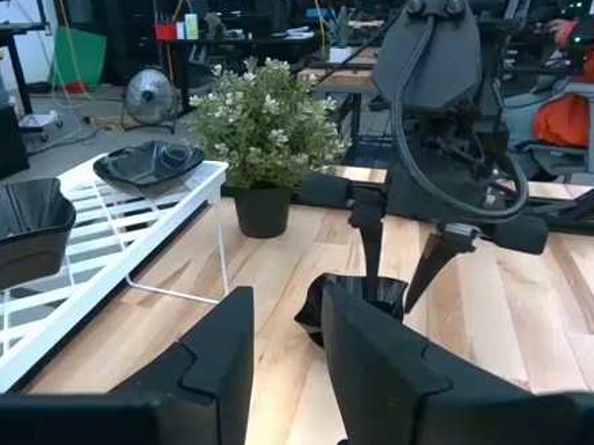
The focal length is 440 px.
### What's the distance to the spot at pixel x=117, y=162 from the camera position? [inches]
13.5 inches.

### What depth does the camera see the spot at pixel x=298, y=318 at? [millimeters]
395 millimeters.

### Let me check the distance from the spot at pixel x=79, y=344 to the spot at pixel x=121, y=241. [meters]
0.185 meters.

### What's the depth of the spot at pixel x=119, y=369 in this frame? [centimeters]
37.0 centimeters.

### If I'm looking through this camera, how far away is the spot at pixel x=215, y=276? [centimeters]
50.7 centimeters.

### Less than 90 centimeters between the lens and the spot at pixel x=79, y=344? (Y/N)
Y.

